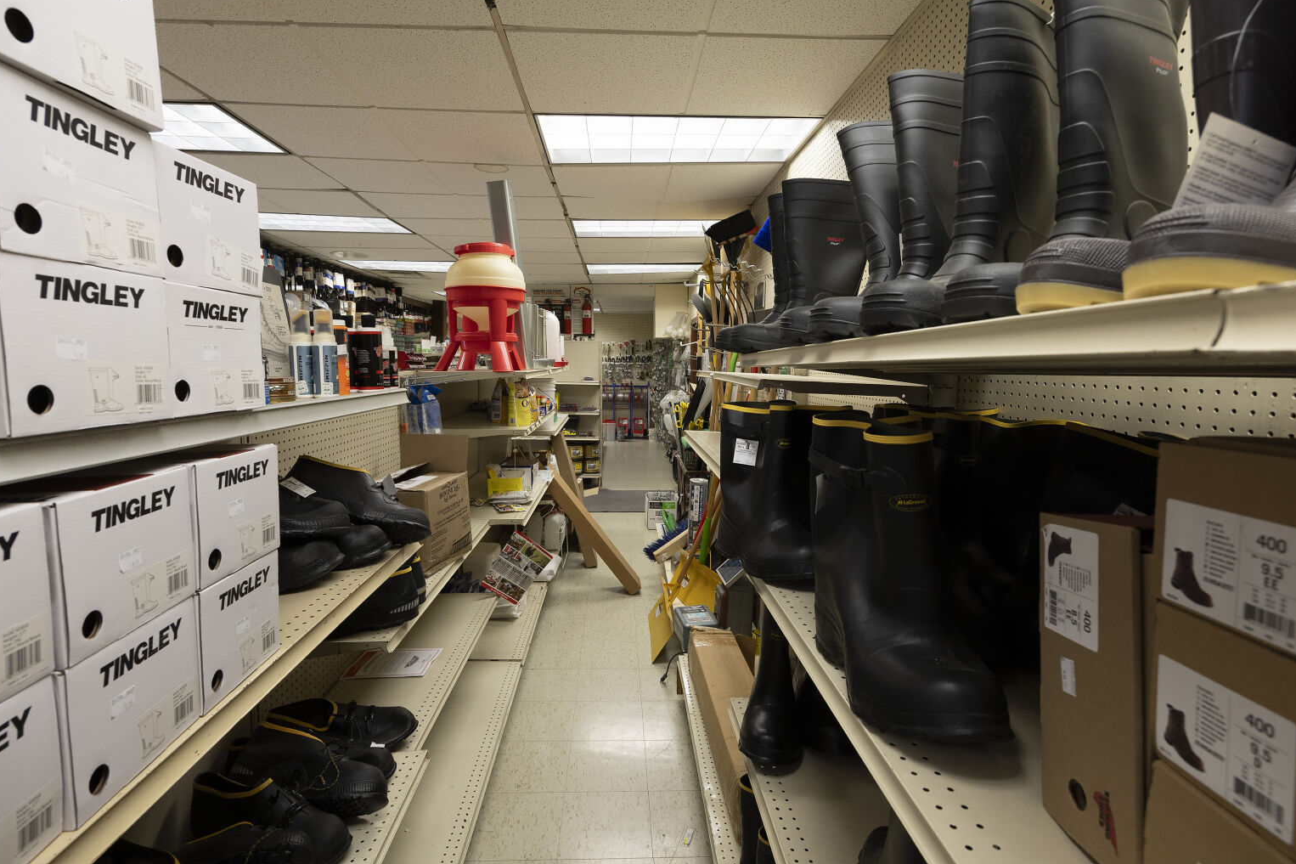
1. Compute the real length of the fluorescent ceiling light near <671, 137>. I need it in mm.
Approx. 1227 mm.
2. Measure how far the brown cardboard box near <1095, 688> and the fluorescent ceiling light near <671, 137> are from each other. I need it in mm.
Approx. 2959 mm.
